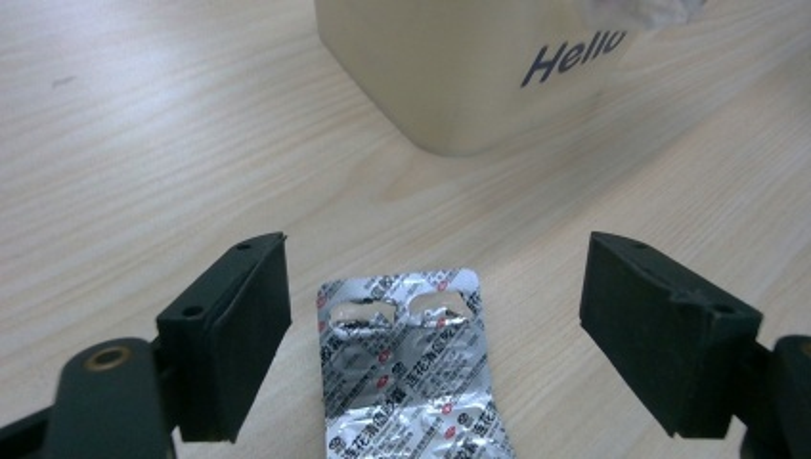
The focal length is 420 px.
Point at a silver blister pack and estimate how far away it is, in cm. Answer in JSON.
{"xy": [410, 406], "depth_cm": 13.9}
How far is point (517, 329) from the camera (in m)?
0.166
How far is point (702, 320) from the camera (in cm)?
6.4
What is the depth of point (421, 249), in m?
0.181
